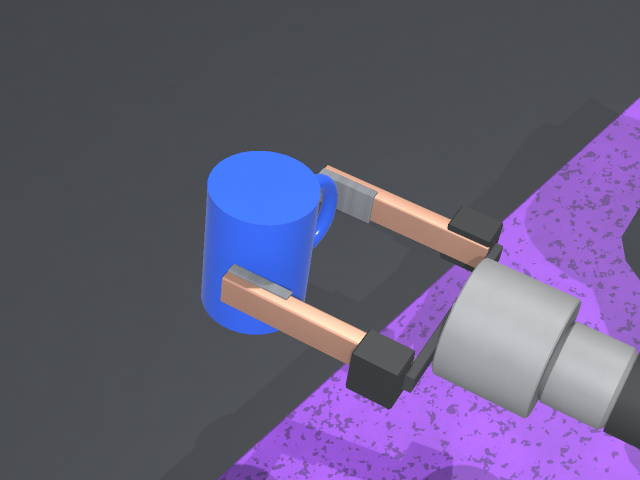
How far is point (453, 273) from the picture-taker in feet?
2.839

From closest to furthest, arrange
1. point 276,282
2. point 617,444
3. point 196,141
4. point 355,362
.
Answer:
point 355,362 < point 276,282 < point 617,444 < point 196,141

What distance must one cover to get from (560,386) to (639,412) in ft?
0.141

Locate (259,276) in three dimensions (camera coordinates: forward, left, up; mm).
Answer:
(646, 34, -21)

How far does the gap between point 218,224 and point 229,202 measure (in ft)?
0.048

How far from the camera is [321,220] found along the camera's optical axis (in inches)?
28.57

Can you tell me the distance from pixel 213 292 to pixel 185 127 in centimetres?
127.6

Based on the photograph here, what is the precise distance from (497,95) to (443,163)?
169mm

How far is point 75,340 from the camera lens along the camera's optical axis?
1.693 m

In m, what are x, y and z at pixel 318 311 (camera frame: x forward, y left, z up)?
(0.633, 0.001, -0.040)

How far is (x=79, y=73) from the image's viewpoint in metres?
2.040

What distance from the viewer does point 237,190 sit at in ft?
2.121

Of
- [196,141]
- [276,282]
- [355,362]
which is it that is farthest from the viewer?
[196,141]

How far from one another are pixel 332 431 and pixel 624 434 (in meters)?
0.244

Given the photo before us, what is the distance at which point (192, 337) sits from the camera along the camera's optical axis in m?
1.669

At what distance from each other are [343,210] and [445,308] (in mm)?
160

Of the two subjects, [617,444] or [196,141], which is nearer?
[617,444]

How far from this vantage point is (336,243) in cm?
173.9

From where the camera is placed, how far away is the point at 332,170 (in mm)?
725

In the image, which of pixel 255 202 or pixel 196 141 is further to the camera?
pixel 196 141

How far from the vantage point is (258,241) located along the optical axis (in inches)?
25.05

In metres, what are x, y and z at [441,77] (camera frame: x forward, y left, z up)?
(1.920, -0.206, 0.275)

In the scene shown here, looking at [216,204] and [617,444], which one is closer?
[216,204]
